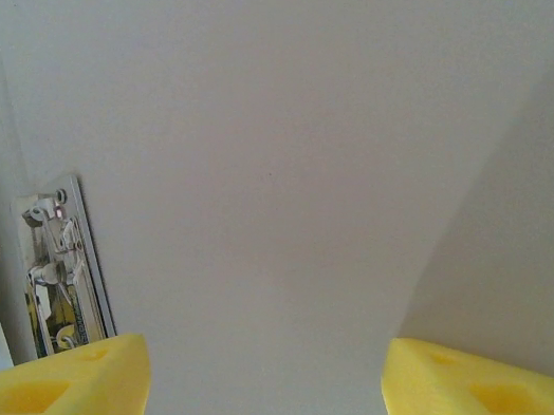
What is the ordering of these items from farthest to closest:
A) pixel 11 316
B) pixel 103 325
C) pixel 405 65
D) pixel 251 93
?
pixel 11 316 > pixel 103 325 > pixel 251 93 > pixel 405 65

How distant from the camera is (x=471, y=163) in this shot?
0.08 meters

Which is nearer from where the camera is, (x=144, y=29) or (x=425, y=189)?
(x=425, y=189)

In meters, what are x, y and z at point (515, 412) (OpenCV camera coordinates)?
(0.040, 0.035, 0.072)

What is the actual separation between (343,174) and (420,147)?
0.02 meters

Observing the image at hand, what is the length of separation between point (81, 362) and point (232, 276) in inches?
1.80

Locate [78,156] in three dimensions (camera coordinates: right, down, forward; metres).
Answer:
(-0.071, -0.018, 0.147)

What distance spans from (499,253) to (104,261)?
0.403 ft

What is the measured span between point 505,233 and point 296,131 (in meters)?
0.05

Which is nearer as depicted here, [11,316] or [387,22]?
[387,22]

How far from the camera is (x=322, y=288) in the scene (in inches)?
3.92

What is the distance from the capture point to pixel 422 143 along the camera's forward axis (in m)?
0.08

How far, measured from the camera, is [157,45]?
0.12m

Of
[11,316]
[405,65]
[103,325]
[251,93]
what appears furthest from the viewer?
[11,316]

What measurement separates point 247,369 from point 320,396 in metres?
0.02

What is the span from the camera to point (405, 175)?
0.09 m

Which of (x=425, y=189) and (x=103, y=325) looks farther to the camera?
(x=103, y=325)

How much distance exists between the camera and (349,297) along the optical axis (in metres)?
0.10

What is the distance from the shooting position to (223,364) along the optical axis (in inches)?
4.72

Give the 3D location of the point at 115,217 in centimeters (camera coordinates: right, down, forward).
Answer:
(-5.4, 0.3, 13.9)

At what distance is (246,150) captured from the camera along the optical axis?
107 millimetres

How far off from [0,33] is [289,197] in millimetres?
156

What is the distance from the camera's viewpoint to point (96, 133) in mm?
140
